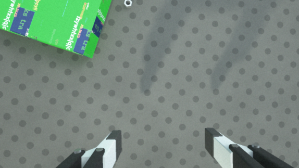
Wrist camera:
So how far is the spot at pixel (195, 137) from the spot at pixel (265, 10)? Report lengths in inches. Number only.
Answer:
8.5
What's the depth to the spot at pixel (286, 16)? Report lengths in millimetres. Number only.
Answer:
206
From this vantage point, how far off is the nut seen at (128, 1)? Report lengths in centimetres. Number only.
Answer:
20.2
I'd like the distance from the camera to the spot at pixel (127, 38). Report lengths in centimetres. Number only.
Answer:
20.5
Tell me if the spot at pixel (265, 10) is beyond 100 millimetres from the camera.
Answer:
yes
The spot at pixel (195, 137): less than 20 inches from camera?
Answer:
yes
